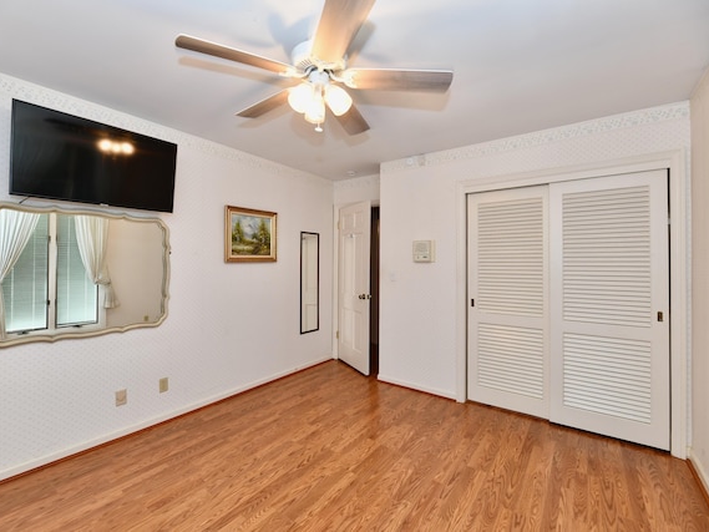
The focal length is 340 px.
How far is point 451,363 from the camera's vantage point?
11.0 feet

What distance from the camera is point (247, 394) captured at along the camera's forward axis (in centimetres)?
338

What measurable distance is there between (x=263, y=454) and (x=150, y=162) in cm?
231

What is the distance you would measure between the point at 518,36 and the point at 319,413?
2.98 m

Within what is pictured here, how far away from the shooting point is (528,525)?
1784 mm

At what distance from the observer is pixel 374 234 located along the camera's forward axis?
16.6ft

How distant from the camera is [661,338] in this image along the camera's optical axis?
2485mm

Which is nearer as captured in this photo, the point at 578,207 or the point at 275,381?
the point at 578,207

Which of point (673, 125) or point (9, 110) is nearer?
point (9, 110)

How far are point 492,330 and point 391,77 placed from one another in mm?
2453

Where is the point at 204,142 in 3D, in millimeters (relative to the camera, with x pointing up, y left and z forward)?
(1132, 1377, 3046)

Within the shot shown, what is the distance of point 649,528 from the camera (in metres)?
1.77

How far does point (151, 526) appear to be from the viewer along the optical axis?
169 centimetres

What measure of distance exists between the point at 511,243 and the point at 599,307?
815mm

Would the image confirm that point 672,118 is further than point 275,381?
No

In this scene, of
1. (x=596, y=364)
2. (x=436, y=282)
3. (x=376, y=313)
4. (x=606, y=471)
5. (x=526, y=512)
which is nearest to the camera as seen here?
(x=526, y=512)

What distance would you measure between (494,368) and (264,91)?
2.97 m

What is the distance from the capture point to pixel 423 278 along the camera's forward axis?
3.52m

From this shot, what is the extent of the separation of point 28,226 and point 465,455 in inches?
128

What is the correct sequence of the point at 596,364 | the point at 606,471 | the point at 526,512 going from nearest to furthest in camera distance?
1. the point at 526,512
2. the point at 606,471
3. the point at 596,364

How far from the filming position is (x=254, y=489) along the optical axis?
1997 mm

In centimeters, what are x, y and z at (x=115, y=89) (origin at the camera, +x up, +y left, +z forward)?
(115, 157, 214)

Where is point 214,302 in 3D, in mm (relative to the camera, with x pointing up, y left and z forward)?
(-346, 1339, 3177)
